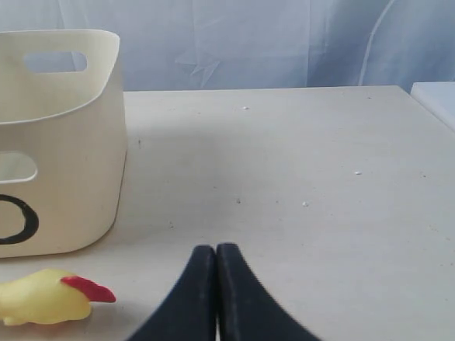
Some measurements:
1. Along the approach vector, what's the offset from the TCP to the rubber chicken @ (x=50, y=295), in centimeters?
Approximately 12.8 centimeters.
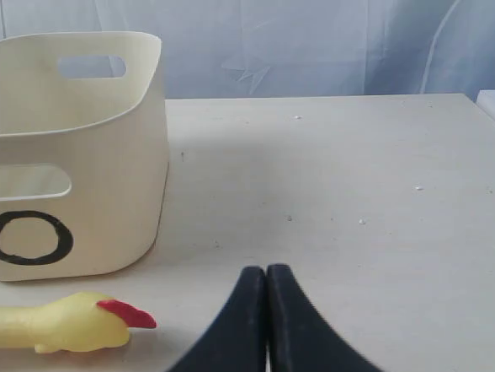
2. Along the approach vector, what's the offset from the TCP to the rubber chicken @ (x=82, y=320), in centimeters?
Approximately 12.7 centimeters.
